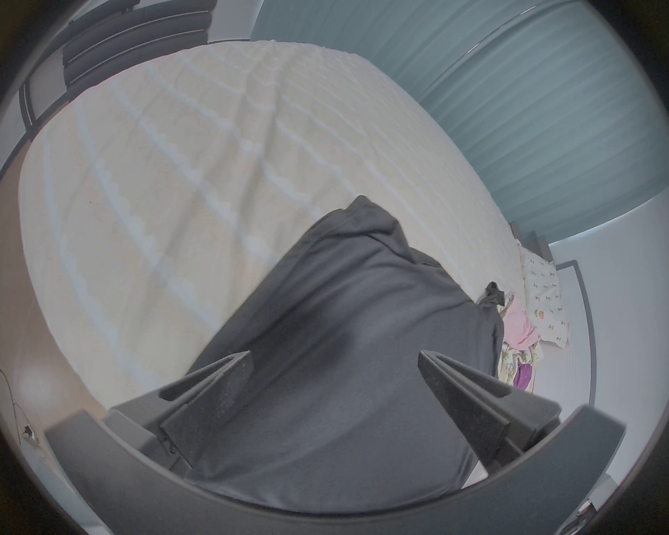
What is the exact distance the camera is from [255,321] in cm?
14.2

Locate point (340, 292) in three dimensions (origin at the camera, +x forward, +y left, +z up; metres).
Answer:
(0.190, -0.007, -0.026)

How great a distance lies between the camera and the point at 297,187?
20.0 cm

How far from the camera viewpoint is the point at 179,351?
0.110m

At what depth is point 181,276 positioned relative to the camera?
125mm

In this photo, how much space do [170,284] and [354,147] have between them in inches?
12.66

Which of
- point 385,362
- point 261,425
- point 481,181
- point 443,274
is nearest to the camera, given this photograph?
point 261,425

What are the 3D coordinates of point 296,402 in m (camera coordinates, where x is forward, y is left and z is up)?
(0.138, 0.033, -0.122)

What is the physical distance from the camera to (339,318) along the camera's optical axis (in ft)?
0.594

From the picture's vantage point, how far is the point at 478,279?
1.272 ft

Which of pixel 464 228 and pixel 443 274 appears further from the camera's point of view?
pixel 464 228

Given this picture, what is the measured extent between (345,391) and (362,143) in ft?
1.255

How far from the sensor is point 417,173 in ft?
1.206

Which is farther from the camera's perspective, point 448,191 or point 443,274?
point 448,191

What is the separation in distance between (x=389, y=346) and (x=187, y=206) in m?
0.263

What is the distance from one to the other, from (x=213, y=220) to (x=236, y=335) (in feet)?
0.350

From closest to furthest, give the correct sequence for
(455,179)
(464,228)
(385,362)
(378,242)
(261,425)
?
(261,425)
(385,362)
(378,242)
(464,228)
(455,179)

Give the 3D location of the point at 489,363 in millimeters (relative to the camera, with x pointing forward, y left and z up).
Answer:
(321, -376, -232)

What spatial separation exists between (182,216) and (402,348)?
284 millimetres

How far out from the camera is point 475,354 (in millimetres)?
291

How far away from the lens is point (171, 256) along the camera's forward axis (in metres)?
0.123

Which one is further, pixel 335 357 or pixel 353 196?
pixel 353 196

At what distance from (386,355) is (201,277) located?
209 millimetres
